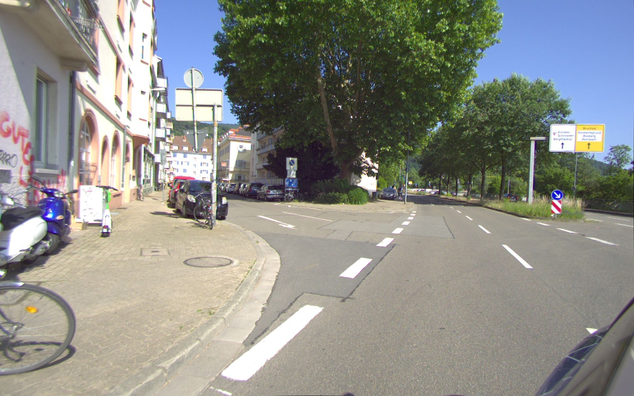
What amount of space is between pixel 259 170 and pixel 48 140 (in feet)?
188

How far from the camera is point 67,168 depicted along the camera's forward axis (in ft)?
28.2

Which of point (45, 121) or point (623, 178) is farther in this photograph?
point (623, 178)

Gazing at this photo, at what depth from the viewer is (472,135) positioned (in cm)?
3200

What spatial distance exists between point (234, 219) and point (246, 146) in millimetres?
66282

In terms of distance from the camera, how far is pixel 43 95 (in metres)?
7.61

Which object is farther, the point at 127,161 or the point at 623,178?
the point at 623,178

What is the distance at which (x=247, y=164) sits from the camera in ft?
255

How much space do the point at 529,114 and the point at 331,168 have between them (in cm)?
1866

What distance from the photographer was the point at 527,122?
29587 mm

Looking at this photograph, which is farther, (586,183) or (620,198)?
(586,183)

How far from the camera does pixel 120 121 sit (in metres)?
15.8

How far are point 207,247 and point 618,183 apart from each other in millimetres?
51903

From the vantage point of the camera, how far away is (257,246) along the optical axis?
7.74 m

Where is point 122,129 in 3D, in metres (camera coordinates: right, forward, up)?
(-9.53, 16.42, 3.13)

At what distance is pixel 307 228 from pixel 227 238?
3.76m

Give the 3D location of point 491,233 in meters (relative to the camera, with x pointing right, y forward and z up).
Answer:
(6.25, 11.49, -1.32)

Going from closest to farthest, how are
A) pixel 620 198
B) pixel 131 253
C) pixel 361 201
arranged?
pixel 131 253
pixel 361 201
pixel 620 198

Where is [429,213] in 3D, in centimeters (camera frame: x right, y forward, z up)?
(731, 2049, -117)

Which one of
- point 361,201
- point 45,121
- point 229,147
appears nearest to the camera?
point 45,121

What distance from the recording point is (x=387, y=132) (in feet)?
76.0

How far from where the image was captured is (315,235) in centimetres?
986

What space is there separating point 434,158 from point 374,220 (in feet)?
151
